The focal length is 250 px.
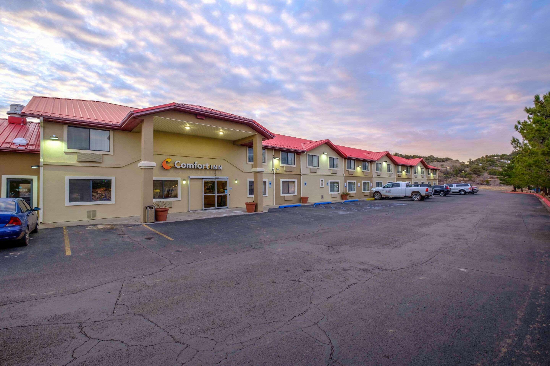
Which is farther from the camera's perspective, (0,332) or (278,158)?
(278,158)

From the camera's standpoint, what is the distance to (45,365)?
2609 mm

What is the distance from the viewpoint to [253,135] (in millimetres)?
16984

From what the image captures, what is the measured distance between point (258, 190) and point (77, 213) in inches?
401

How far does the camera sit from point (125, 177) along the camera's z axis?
1447 cm

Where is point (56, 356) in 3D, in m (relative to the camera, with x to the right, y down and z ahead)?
(-2.44, 1.94, 2.75)

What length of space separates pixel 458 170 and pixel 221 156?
80.3 meters

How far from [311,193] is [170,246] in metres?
18.2

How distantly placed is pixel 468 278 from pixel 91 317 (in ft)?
22.2

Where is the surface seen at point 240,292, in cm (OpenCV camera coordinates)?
(-61, 196, 441)

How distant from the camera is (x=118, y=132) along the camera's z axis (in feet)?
47.1

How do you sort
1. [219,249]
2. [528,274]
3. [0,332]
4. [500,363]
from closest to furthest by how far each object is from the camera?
[500,363], [0,332], [528,274], [219,249]

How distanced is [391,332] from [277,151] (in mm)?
19318

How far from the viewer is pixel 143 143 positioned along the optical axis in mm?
12711

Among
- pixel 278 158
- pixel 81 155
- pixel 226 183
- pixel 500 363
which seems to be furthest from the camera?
pixel 278 158

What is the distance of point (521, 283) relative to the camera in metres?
4.75

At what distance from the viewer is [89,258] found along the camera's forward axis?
666 cm

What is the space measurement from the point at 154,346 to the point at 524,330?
15.4 feet

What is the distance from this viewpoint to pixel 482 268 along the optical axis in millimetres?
5566

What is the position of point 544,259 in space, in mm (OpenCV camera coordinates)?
(6743, 1921, 6188)

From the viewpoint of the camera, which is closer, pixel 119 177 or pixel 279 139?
pixel 119 177

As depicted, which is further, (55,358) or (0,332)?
(0,332)

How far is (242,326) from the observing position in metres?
3.33
